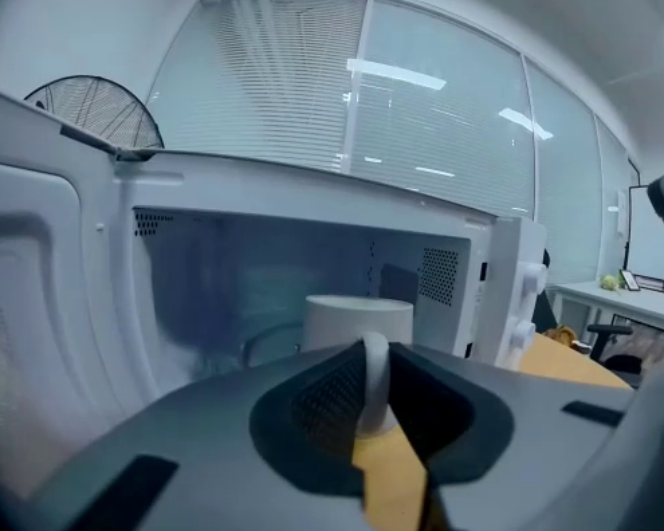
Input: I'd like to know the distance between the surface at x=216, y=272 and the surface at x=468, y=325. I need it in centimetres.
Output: 38.4
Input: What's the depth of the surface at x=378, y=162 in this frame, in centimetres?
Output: 75.6
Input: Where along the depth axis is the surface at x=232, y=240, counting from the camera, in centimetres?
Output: 35.0
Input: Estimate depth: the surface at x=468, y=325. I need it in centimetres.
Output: 19.9
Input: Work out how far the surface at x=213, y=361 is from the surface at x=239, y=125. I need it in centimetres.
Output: 89.6
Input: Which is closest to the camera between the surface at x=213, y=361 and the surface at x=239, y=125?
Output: surface at x=213, y=361
